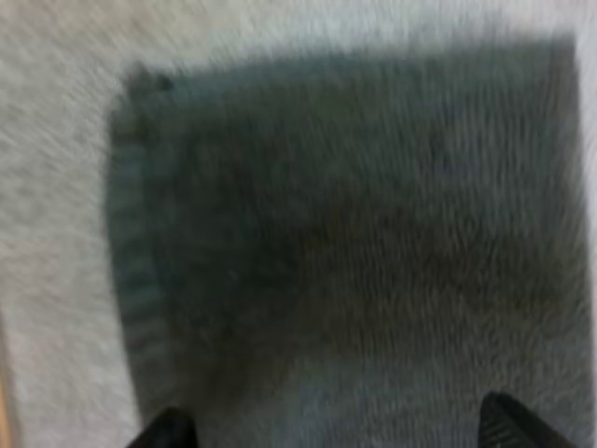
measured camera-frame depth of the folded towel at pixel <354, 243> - 14.0 centimeters
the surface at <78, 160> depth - 13.7 centimeters
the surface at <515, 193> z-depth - 13.6 centimeters
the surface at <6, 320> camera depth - 15.0 centimeters
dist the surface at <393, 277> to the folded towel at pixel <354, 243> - 1.3 centimeters
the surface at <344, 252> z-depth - 14.1 centimeters
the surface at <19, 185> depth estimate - 14.0 centimeters
